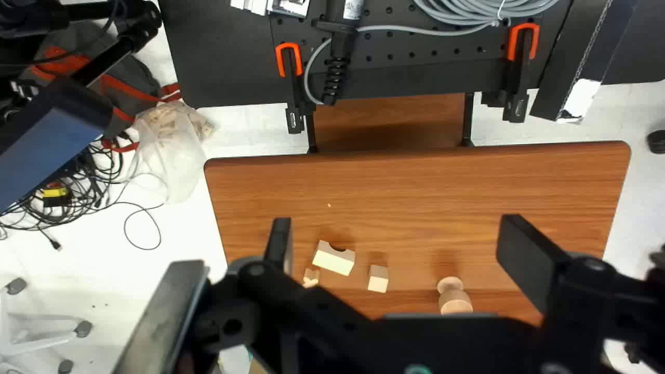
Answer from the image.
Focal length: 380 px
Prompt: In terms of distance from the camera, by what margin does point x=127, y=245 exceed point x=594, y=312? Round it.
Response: 161 cm

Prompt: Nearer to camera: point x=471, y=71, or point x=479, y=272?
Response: point x=471, y=71

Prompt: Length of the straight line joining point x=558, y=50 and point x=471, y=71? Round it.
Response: 10 cm

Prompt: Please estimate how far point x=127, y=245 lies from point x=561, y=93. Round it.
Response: 175 cm

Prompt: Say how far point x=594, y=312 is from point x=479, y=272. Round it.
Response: 56 cm

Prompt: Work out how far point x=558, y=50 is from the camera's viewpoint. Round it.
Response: 45 cm

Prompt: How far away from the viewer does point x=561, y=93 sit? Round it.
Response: 47 cm

